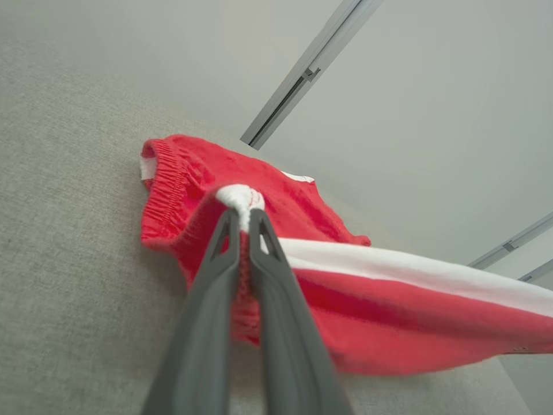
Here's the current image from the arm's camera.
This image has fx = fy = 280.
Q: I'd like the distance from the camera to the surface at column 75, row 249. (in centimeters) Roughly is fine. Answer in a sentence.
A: It's roughly 15 centimeters from the lens.
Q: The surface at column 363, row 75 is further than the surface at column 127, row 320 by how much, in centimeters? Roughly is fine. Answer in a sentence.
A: The gap is 55 centimeters.
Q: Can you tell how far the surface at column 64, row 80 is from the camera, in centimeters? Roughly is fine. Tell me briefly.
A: Roughly 23 centimeters.
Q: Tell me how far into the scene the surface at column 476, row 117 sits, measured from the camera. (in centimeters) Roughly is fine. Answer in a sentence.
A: It's 80 centimeters away.
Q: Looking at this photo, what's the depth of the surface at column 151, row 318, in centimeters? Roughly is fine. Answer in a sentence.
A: The depth is 15 centimeters.
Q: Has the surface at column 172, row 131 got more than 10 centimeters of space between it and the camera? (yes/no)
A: yes
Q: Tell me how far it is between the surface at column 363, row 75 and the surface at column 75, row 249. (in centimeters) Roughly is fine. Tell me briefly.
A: Somewhere around 72 centimeters.
